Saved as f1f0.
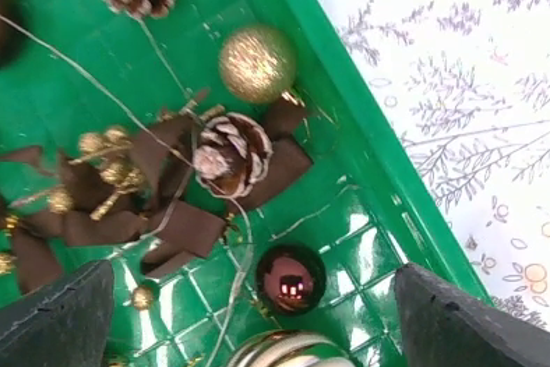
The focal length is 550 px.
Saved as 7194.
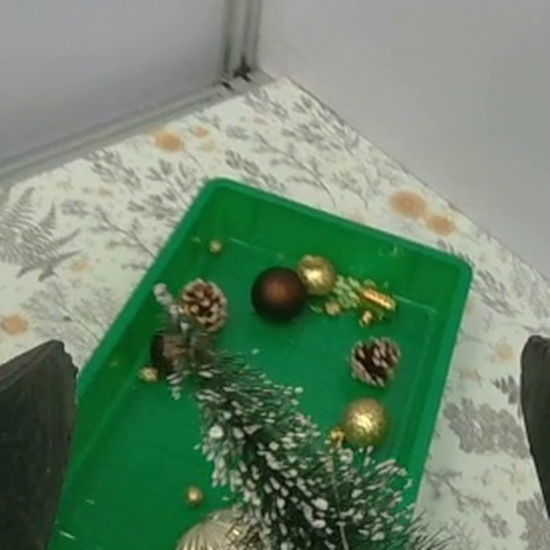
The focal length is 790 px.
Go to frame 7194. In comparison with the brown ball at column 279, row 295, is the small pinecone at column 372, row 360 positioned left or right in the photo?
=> Right.
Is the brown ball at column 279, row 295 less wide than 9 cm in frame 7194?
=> Yes.
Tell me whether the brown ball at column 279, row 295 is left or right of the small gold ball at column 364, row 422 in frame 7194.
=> Left.
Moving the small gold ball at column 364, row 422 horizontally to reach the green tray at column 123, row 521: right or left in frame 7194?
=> Left.
